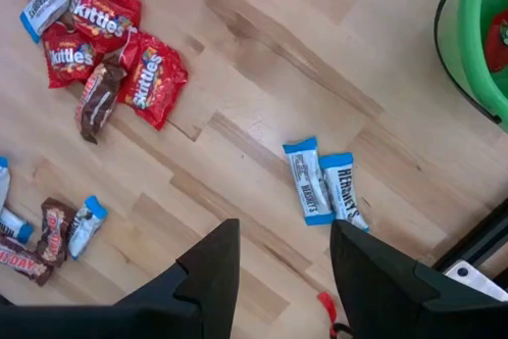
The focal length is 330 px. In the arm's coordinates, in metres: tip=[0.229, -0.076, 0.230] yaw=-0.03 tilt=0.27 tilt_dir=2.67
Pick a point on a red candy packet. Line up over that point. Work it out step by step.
Red candy packet: at (72, 56)
Going straight down, the gripper lands at: (331, 144)
Offset right in the image ≈ -0.258 m
Offset up in the image ≈ 0.085 m
Image right, in the arm's axes = (cos(yaw), sin(yaw)) = (cos(-0.03), sin(-0.03)) = (1.000, -0.030)
Image up, in the arm's axes = (-sin(yaw), cos(yaw)) = (0.030, 1.000)
Move = offset right × image right + offset up × image up = -0.258 × (1.000, -0.030) + 0.085 × (0.030, 1.000) = (-0.255, 0.093) m
Goal = tip + move = (0.229, -0.076) + (-0.255, 0.093) = (-0.026, 0.017) m
Length of the move = √((-0.255)² + 0.093²) = 0.271 m
Lined up before moving (within 0.02 m)? 0.271 ≥ 0.02, so no
